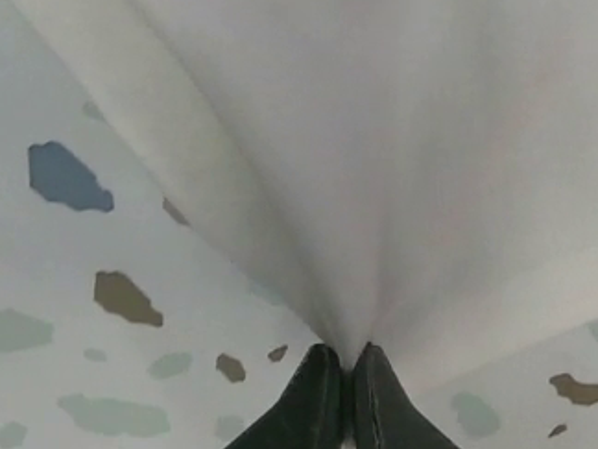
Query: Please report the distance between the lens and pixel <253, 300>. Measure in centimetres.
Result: That's 17 cm.
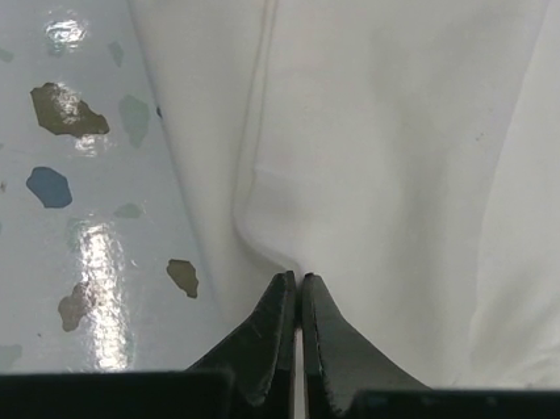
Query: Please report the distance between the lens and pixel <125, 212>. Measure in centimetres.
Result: That's 18 cm.
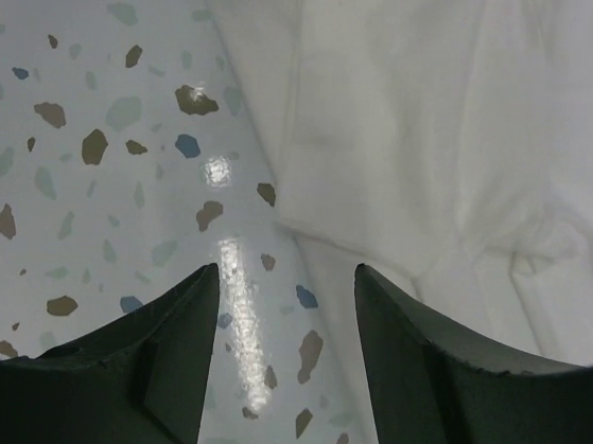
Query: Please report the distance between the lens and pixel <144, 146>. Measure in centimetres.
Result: That's 24 cm.
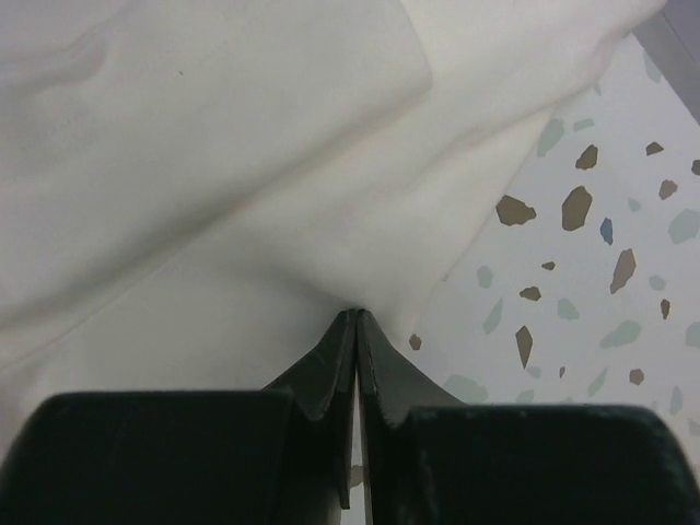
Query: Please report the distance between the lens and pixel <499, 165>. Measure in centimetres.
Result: That's 16 cm.
